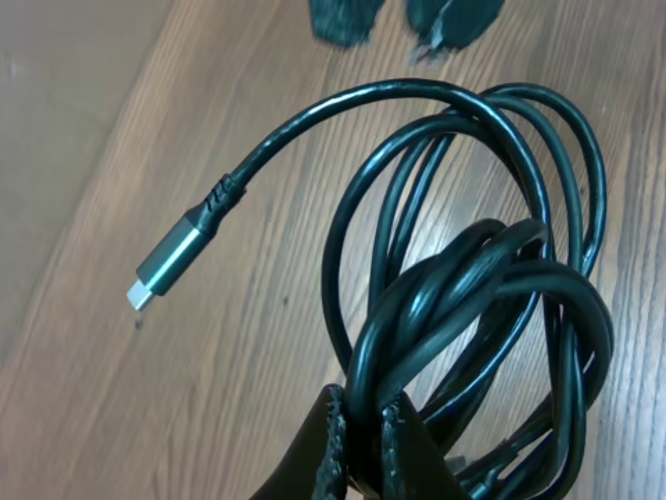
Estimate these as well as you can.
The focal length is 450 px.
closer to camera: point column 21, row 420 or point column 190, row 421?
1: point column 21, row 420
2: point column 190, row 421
2: point column 190, row 421
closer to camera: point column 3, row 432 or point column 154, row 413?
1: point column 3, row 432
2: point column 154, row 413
2: point column 154, row 413
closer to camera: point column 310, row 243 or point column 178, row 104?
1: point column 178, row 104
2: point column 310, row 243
2: point column 310, row 243
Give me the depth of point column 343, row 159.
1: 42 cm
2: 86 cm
1: 42 cm
